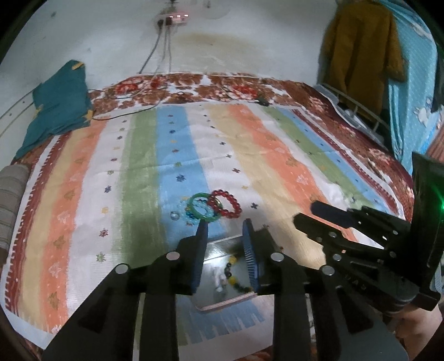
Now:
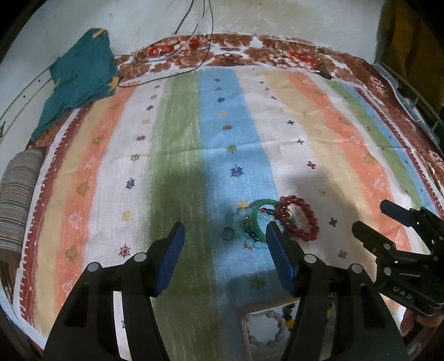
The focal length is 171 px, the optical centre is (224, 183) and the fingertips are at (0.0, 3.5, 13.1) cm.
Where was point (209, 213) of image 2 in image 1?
[162, 204]
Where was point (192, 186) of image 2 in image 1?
[150, 189]
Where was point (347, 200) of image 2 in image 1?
[267, 191]
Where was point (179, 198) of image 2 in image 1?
[142, 196]
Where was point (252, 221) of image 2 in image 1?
[191, 208]
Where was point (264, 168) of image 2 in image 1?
[200, 174]
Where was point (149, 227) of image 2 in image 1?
[122, 215]
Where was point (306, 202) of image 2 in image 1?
[230, 193]
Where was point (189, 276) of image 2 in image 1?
[149, 242]
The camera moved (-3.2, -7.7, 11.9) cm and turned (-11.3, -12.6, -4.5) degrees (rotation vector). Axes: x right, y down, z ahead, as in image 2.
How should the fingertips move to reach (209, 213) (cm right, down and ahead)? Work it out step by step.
In image 1: (162, 204)
Lens distortion: small
With the camera's turn undone = (162, 204) rotated by (11.3, 12.6, 4.5) degrees = (202, 167)
Parallax in y = 167 - 213 = -46 px
Pixels from centre = 167 - 183 = -16 px
Depth = (focal length * move down - pixels from centre * move ahead) / parallax = (171 * (-7.7) - (-16) * 11.9) / (-46) = (-1316.7 - (-190.4)) / (-46) = -1126.3 / (-46) = 24.5 cm
Right of the camera: about -2.3 cm
Down from the camera: about 4.4 cm
From the fingertips = (right, down, depth) - fingertips = (-2.3, 4.4, 24.5) - (0.0, 3.5, 13.1) = (-2.3, 0.9, 11.4) cm
Between the fingers? no
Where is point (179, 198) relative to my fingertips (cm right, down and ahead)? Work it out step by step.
In image 1: (142, 196)
Lens distortion: small
With the camera's turn undone = (142, 196) rotated by (11.3, 12.6, 4.5) degrees = (185, 158)
Parallax in y = 158 - 198 = -40 px
Pixels from centre = 158 - 183 = -25 px
Depth = (focal length * move down - pixels from centre * move ahead) / parallax = (171 * (-7.7) - (-25) * 11.9) / (-40) = (-1316.7 - (-297.5)) / (-40) = -1019.2 / (-40) = 25.5 cm
Right of the camera: about -7.0 cm
Down from the camera: about 2.4 cm
From the fingertips = (right, down, depth) - fingertips = (-7.0, 2.4, 25.5) - (0.0, 3.5, 13.1) = (-7.0, -1.1, 12.4) cm
Between the fingers? no
